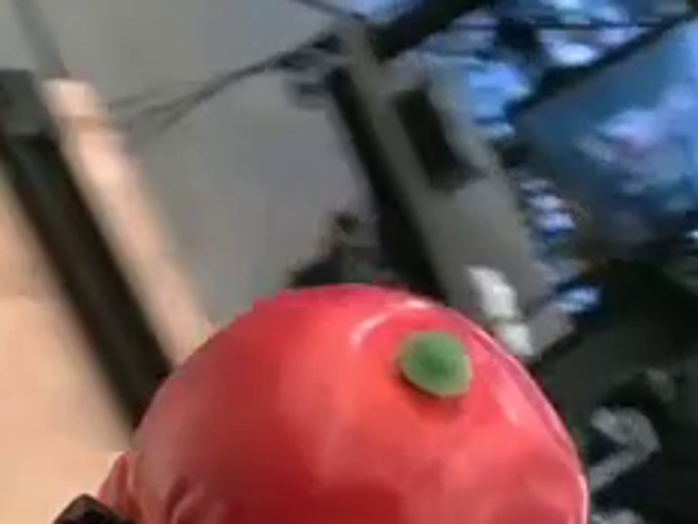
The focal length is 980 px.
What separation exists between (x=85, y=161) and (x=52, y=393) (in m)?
0.218

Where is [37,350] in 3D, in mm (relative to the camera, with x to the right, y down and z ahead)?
(-200, 57, 609)

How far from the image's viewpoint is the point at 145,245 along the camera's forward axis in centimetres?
77.6

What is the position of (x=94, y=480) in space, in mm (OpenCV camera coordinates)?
(-162, 139, 598)

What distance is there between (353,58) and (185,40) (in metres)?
2.435

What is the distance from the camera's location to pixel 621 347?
0.646 metres

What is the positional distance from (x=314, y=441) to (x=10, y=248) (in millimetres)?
592

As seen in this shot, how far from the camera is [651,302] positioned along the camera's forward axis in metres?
0.660

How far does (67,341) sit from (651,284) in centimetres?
39.1

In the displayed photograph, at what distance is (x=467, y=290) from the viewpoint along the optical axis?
3.576 feet

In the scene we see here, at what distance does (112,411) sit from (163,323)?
4.22 inches

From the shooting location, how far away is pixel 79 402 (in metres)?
0.624

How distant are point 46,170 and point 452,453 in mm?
651

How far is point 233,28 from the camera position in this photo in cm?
394.6

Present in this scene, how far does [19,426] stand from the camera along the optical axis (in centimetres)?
56.1

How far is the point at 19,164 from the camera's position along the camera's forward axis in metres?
0.665

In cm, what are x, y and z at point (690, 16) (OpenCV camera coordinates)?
(30.9, -22.1, 95.4)

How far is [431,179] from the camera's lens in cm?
114.1
